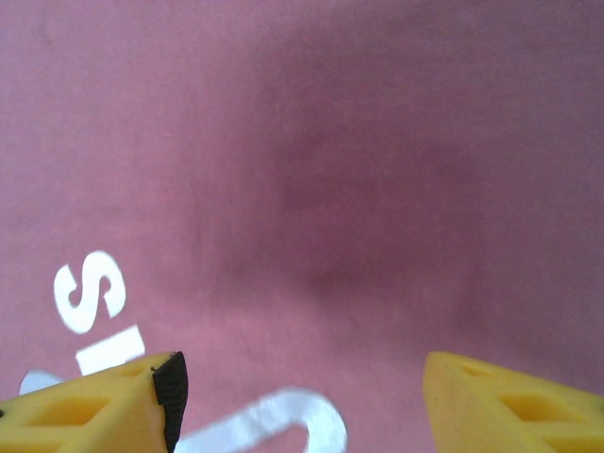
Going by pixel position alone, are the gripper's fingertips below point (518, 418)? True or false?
false
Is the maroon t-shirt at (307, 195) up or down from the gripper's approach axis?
up
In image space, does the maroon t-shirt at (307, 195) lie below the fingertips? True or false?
false
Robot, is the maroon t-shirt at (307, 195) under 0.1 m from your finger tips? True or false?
true
